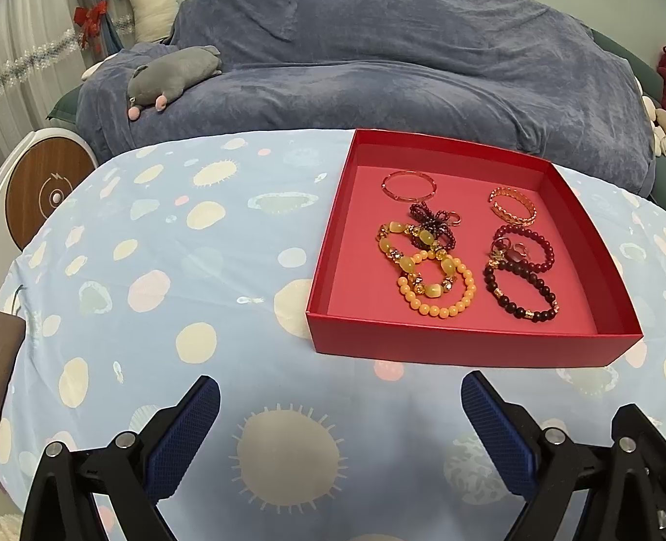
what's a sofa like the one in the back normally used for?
It's normally used for sitting or lounging on.
From where this photo was taken, how far away is the spot at pixel (418, 418)?
16.0 centimeters
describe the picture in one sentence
A red open box with several bracelets sits on a light blue patterned cloth, with black gripper jaws in front and a grey-covered sofa behind.
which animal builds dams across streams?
Beavers build dams across streams.
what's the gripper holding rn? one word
Nothing
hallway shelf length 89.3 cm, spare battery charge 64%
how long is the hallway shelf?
The hallway shelf is 89.3 cm long.
the depth at the dark purple beaded knot seen at (430, 218)?
26.2 centimeters
